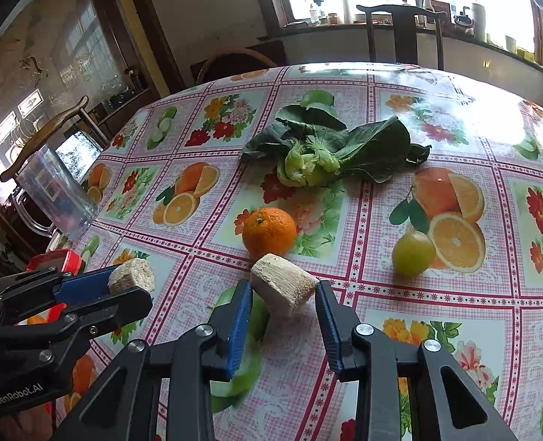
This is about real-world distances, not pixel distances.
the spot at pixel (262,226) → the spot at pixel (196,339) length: 8.4 cm
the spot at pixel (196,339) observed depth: 7.2 cm
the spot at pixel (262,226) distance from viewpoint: 14.4 cm
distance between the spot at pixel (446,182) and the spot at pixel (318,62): 136.7 cm
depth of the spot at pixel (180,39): 123.0 cm
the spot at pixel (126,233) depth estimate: 23.3 cm
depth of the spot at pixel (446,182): 14.5 cm
